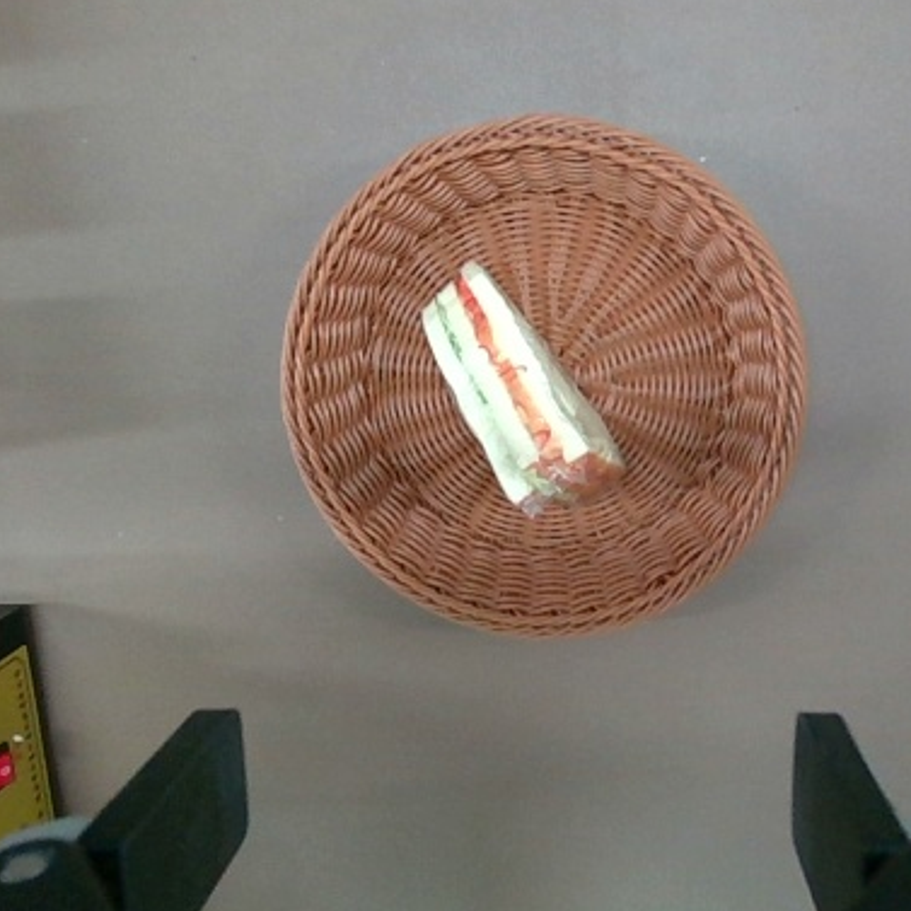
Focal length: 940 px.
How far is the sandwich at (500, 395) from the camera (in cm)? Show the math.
Actual size ≈ 5.7 cm
Endpoints: (464, 420), (554, 360)
Size in the image = √((554 - 464)² + (420 - 360)²) = 108 px
Depth = focal length × actual size / size in the image = 940 × 5.7 / 108 = 49.6 cm
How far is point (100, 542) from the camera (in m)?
0.60
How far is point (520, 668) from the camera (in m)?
0.61
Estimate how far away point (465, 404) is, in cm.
49.5
